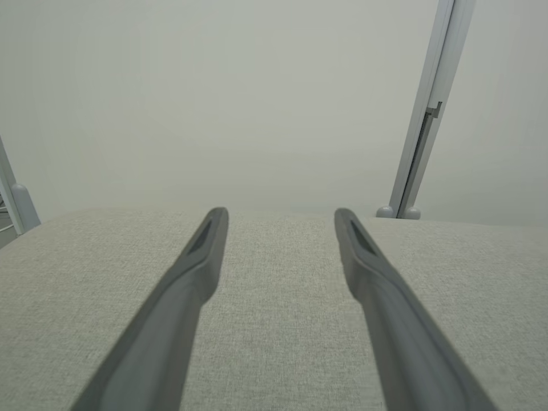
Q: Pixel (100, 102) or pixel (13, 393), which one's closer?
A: Pixel (13, 393), it seems.
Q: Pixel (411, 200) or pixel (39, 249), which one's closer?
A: Pixel (39, 249), it seems.
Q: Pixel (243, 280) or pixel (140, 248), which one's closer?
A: Pixel (243, 280), it seems.
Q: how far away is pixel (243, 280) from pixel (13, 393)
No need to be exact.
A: ~182 mm
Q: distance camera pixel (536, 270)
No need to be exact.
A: Maybe 301 mm.
